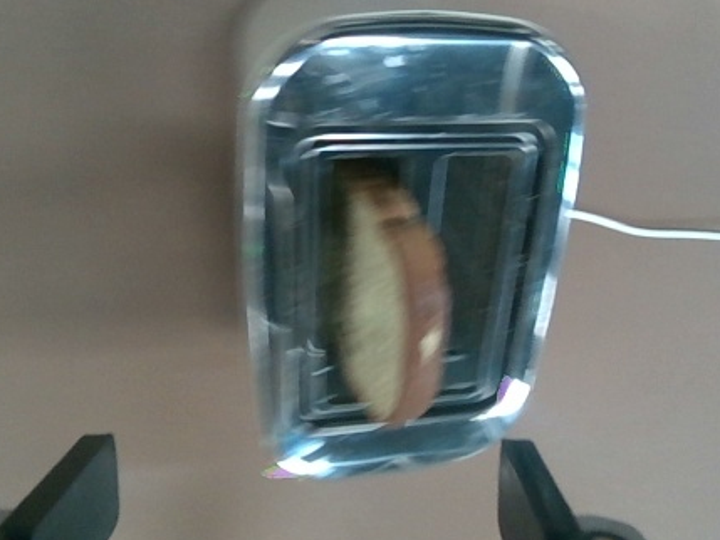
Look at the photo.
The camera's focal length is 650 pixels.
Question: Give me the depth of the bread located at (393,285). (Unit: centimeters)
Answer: 26.7 cm

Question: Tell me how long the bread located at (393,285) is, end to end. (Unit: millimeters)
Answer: 107 mm

